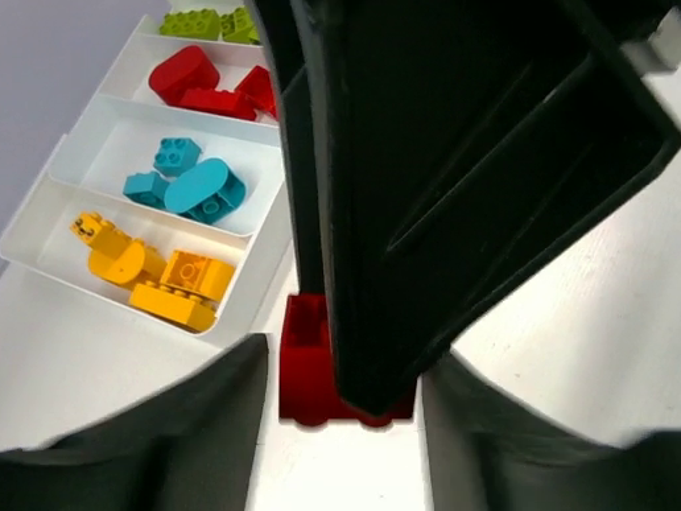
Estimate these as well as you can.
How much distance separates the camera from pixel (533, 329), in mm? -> 336 mm
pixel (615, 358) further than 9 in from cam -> yep
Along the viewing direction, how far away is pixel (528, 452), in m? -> 0.066 m
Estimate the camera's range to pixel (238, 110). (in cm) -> 47.1 cm
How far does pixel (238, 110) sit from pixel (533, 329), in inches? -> 12.3 in
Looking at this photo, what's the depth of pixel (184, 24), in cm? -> 55.9 cm
